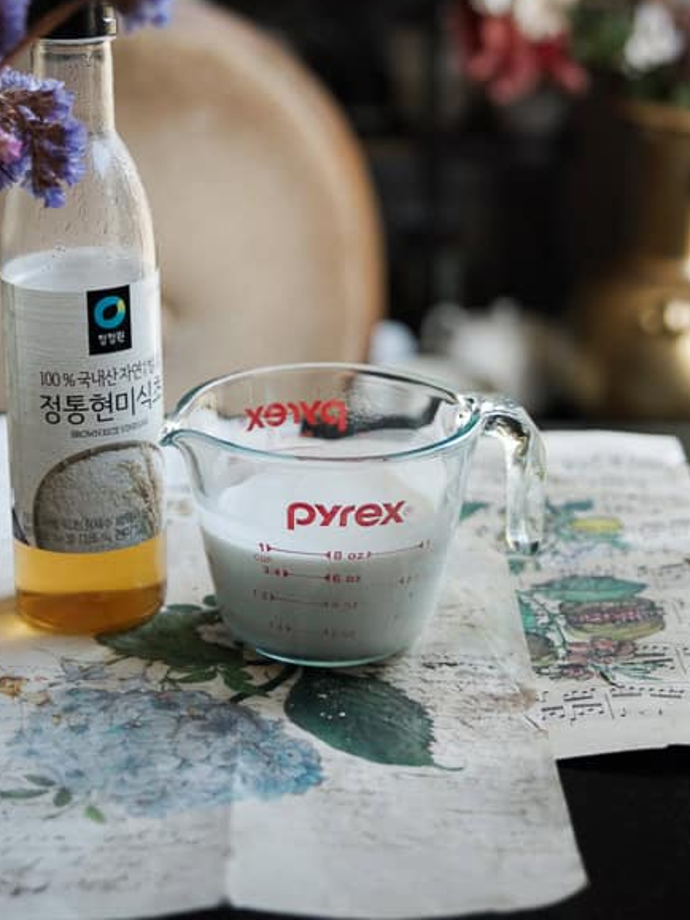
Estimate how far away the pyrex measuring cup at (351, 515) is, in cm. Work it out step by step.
Opposite edges: (161, 441), (542, 441)
Physical size ≈ 16.2 cm
Size in pixels = 542 - 161 = 381 px
Focal length ≈ 1620 px
Distance from the camera = focal length · physical size / size in pixels = 1620 · 16.2 / 381 = 68.9 cm
